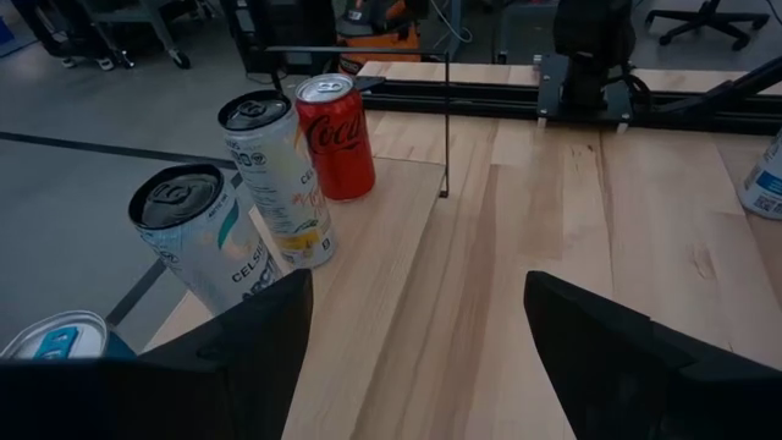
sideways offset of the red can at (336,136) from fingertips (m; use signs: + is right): -0.065
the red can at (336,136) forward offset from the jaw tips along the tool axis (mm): 283
